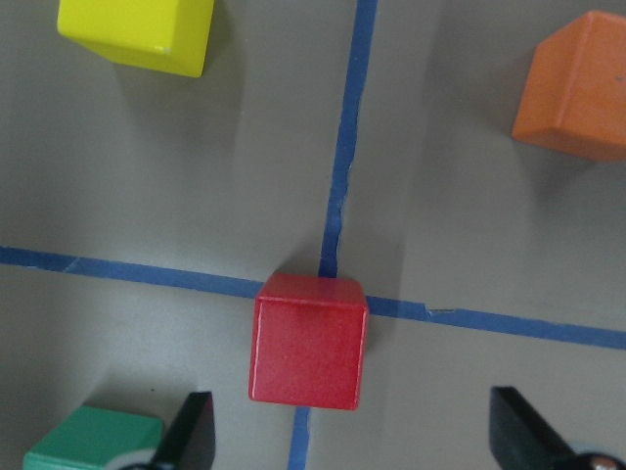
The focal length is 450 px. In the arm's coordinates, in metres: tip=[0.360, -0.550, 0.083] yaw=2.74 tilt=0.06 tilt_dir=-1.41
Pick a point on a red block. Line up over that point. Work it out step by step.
Red block: pixel (309, 318)
Where the gripper would land: (345, 363)
Gap right in the image ≈ -0.014 m
Gap up in the image ≈ 0.021 m
Image right, in the arm's axes = (cos(yaw), sin(yaw)) = (cos(2.74), sin(2.74)) = (-0.920, 0.391)
Image up, in the arm's axes = (-sin(yaw), cos(yaw)) = (-0.391, -0.920)
Move = gap right × image right + gap up × image up = -0.014 × (-0.920, 0.391) + 0.021 × (-0.391, -0.920) = (0.005, -0.025) m
Target = tip + move = (0.360, -0.550) + (0.005, -0.025) = (0.365, -0.575) m
Length of the move = √(0.005² + (-0.025)²) = 0.025 m
Lined up before the move (within 0.02 m)? 0.025 ≥ 0.02, so no
